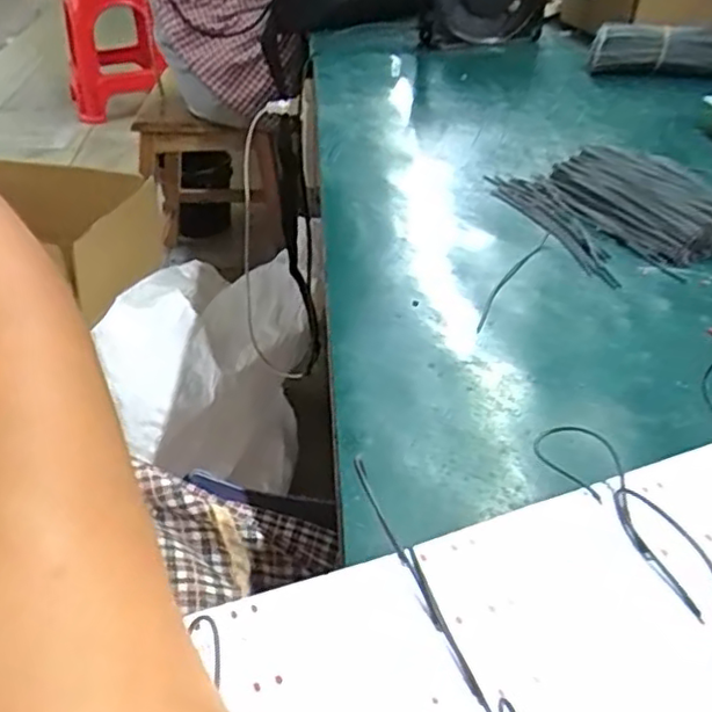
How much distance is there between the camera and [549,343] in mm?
358

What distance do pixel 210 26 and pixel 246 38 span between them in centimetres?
7.9

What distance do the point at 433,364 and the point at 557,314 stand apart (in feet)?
0.271

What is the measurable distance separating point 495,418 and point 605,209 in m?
0.213

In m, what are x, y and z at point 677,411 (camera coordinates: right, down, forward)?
(0.136, 0.024, 0.318)

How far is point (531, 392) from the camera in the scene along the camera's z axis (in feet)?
1.071

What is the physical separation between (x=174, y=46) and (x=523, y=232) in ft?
3.435

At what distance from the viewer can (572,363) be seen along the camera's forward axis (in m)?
0.344

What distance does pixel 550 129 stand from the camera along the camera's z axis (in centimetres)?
58.2

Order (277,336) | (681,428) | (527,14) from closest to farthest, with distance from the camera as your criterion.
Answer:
(681,428), (527,14), (277,336)

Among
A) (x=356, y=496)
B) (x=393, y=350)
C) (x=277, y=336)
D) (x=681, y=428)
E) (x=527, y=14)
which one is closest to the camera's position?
(x=356, y=496)

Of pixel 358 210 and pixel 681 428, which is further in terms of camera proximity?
pixel 358 210

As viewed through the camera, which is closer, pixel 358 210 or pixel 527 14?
pixel 358 210

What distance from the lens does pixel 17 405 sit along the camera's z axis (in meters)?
0.163

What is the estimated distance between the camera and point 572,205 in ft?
1.552

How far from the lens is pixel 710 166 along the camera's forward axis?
1.647 ft

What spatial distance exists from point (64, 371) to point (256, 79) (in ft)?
3.832

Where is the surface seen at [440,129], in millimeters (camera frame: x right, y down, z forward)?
(66, -181, 607)

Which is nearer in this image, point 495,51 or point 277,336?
point 495,51

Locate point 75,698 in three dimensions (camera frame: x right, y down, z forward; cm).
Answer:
(-4.2, 5.1, 10.3)

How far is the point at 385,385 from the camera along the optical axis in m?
0.327

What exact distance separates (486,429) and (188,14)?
45.86 inches

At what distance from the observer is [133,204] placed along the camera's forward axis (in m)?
1.276
